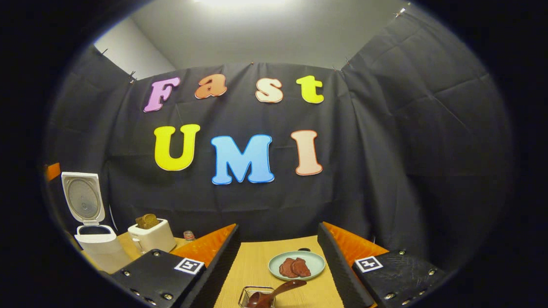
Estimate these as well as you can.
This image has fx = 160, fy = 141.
The distance from the spot at <288, 58> to the bottle cap at <189, 235> is 2.918 m.
Checking the spot at <321, 91> against the bottle cap at <189, 235>, the one with less depth is the bottle cap at <189, 235>.
For the green plate at <297, 265> versus the spot at <330, 187>, the deeper object is the spot at <330, 187>.
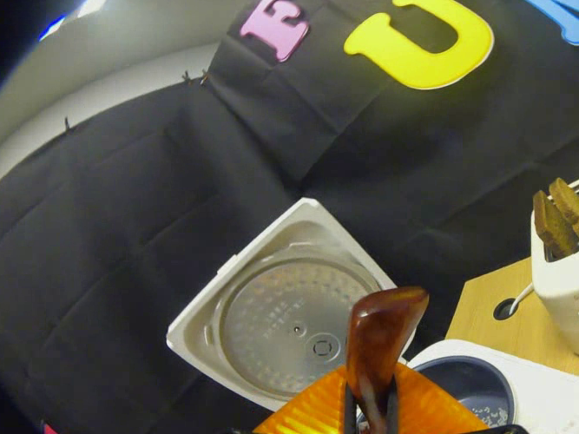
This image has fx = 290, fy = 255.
The distance from the spot at <524, 249> to the open rice cooker at <556, 413> is 0.532 m.
Checking the open rice cooker at <556, 413> against the wooden spoon at <376, 360>, the one with less depth is the wooden spoon.
For the spot at <141, 141> versus the spot at <538, 388>, the deeper object is the spot at <141, 141>.
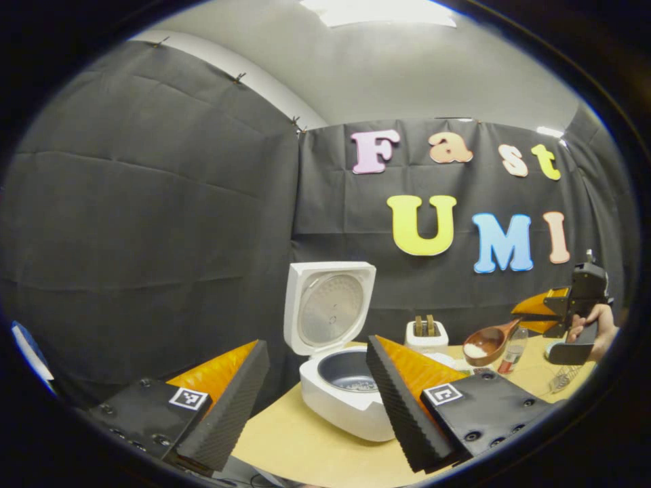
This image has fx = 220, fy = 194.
The distance from the white rice cooker at <348, 400> to the spot at <427, 324> is 0.445 m.
Checking the spot at <445, 312> against the white rice cooker at <348, 400>, the one with less depth is the white rice cooker at <348, 400>.
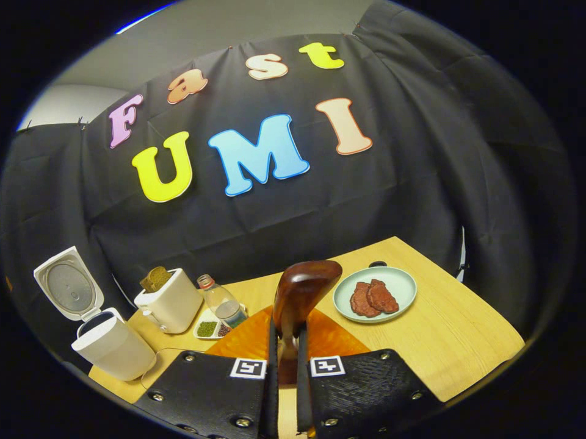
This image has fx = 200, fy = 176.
The distance from the dark wooden spoon at <302, 291> to the white toaster at <170, 302> is 0.562 m.
Checking the spot at <294, 291> against the spot at <153, 347>, the one with less depth is the spot at <294, 291>.
